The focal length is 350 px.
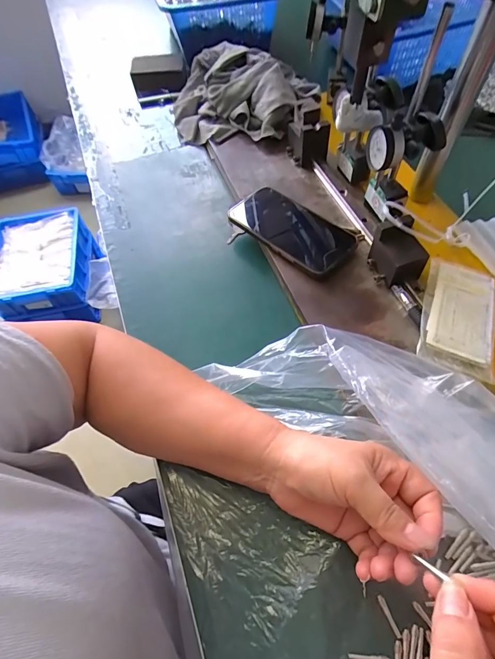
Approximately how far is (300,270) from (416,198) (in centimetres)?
19.5

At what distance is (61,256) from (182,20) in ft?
2.953

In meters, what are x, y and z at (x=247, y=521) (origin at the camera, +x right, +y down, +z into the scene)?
(0.001, 0.167, 0.282)

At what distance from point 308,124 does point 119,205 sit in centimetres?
29.2

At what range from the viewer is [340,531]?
0.252 meters

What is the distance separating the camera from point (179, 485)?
0.306 meters

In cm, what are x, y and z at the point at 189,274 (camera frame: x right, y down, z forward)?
(-7.1, -6.4, 46.8)

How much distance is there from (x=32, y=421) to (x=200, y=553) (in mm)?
165

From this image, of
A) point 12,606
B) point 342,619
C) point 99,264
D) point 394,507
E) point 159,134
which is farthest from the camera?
point 99,264

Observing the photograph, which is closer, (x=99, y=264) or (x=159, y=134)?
(x=159, y=134)

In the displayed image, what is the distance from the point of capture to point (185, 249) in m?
0.491

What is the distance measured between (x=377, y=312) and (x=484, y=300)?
0.370 feet

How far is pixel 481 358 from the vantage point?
310 millimetres

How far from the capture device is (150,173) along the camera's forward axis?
1.982 feet

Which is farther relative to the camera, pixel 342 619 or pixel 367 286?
pixel 367 286

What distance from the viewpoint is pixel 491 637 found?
6.45 inches

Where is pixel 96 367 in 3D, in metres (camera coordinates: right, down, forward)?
(-0.125, 0.036, 0.305)

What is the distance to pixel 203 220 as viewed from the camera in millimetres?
519

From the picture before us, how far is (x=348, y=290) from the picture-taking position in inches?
15.81

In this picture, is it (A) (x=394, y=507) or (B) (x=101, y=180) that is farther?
(B) (x=101, y=180)

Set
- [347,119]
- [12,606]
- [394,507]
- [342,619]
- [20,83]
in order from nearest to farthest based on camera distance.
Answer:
[12,606] < [394,507] < [342,619] < [347,119] < [20,83]

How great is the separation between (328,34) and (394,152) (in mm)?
308

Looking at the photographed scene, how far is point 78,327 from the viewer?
1.076 ft
